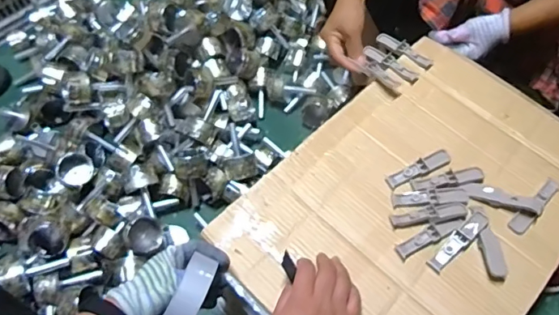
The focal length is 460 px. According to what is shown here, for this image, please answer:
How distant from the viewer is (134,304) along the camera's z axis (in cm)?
50.4

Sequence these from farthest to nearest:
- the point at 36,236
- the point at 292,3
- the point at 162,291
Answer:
1. the point at 292,3
2. the point at 36,236
3. the point at 162,291

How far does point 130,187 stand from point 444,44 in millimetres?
606

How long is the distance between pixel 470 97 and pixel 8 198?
2.756 ft

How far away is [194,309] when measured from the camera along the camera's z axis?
18.99 inches

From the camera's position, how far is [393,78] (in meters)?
0.707

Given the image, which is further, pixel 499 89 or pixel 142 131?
pixel 142 131

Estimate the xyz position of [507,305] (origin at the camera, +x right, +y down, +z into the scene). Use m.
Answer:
(0.270, 0.176, 0.539)

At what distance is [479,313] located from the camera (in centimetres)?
53.7

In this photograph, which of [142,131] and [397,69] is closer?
[397,69]

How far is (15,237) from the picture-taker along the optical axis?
0.813m

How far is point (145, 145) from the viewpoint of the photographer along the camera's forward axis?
875mm

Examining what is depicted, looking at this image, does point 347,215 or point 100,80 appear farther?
point 100,80

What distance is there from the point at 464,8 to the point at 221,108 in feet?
1.689

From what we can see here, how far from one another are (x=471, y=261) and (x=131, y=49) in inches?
27.34

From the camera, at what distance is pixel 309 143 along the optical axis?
0.642 metres

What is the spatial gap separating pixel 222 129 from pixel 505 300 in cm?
59.3

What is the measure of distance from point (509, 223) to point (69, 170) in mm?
744

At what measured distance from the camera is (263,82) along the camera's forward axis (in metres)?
1.002

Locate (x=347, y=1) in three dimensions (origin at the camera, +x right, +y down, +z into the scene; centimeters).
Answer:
(10.4, -24.1, 70.4)

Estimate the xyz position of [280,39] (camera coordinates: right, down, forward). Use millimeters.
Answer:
(3, -273, 1056)

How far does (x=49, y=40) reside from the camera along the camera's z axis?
0.970 metres

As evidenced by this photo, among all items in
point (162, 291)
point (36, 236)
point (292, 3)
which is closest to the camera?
point (162, 291)
